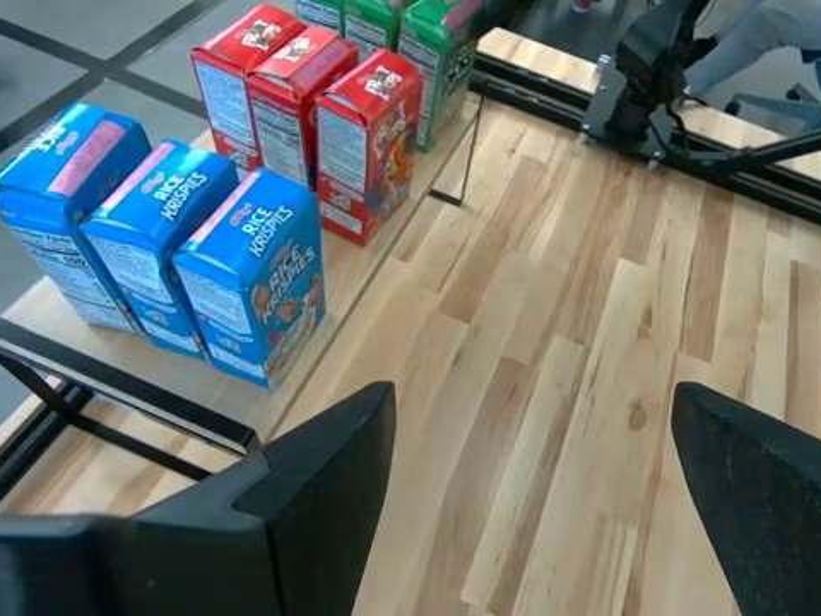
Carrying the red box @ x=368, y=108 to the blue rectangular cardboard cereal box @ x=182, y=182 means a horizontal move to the left in the frame.
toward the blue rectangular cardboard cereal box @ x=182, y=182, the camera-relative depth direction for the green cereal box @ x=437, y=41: closer
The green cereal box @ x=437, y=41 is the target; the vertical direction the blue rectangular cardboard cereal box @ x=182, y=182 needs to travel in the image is up.
